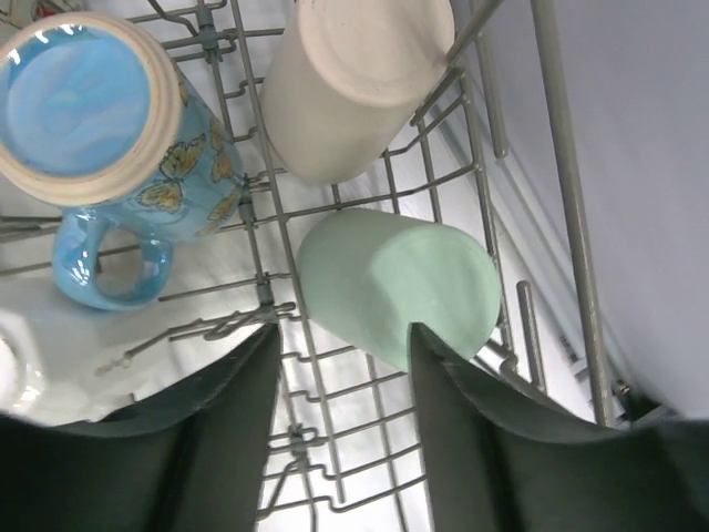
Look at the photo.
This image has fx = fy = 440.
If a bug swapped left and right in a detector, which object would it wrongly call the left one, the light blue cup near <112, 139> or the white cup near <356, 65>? The white cup.
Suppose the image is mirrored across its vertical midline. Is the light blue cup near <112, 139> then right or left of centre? Right.
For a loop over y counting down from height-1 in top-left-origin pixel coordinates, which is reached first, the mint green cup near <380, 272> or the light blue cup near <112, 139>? The mint green cup.
